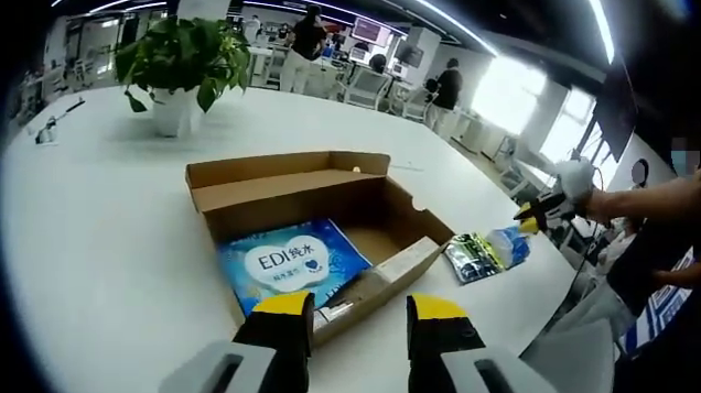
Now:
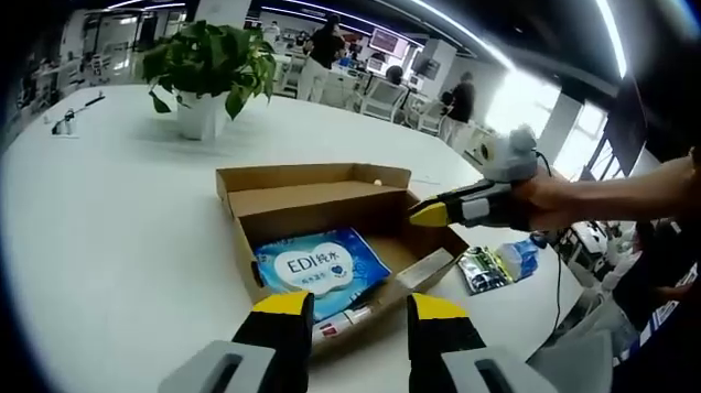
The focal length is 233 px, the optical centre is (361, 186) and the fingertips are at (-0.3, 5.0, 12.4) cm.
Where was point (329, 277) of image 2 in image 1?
[303, 272]
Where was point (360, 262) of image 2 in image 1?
[338, 255]
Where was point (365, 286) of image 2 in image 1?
[343, 281]
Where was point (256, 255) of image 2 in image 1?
[224, 252]
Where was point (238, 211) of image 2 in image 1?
[203, 207]
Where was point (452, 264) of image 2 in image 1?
[438, 253]
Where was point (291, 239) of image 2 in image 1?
[263, 233]
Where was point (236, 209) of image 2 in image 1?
[201, 205]
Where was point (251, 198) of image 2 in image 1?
[220, 192]
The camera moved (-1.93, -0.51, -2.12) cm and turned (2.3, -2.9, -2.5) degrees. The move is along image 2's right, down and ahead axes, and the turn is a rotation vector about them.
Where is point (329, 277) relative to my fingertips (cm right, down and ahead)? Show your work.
In image 1: (303, 272)
Lens distortion: too large to triangulate
Estimated depth ≈ 27.2 cm
Right of the camera ≈ -3.9 cm
Down from the camera ≈ 11.2 cm
From the fingertips = (right, down, depth) − fingertips = (-3.9, 11.2, 27.2) − (-0.3, 5.0, 12.4) = (-3.6, 6.2, 14.8) cm
Between the fingers? no
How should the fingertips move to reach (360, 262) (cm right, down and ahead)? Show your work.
In image 1: (338, 255)
Lens distortion: too large to triangulate
Estimated depth ≈ 31.6 cm
Right of the camera ≈ 0.0 cm
Down from the camera ≈ 10.7 cm
From the fingertips = (right, down, depth) − fingertips = (0.0, 10.7, 31.6) − (-0.3, 5.0, 12.4) = (0.3, 5.7, 19.2) cm
Between the fingers? no
